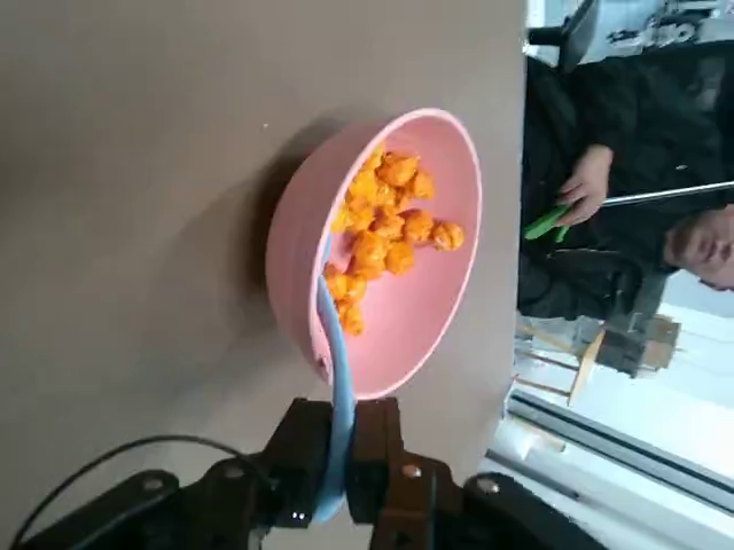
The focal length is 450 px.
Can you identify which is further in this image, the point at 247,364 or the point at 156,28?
the point at 247,364

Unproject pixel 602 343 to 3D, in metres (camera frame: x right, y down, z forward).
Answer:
(1.440, 0.394, 2.736)

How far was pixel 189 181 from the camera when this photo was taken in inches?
6.50

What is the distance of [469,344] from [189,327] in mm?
379

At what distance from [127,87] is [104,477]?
143 mm

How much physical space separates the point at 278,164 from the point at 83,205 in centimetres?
8.3

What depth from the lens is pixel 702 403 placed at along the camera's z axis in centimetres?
335.9

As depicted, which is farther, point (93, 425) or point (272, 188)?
point (272, 188)

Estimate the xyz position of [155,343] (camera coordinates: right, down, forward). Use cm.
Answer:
(-8.4, 2.5, 17.2)

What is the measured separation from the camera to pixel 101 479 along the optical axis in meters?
0.17

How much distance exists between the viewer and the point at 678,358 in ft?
13.58

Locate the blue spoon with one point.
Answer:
(342, 384)

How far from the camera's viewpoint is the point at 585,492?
3331mm

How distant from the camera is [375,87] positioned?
240mm

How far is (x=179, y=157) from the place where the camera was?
0.523 feet

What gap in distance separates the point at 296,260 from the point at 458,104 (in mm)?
223

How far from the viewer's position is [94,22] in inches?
4.99

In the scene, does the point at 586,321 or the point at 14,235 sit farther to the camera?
the point at 586,321

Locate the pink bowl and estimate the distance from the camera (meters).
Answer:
[430,292], 0.263 meters
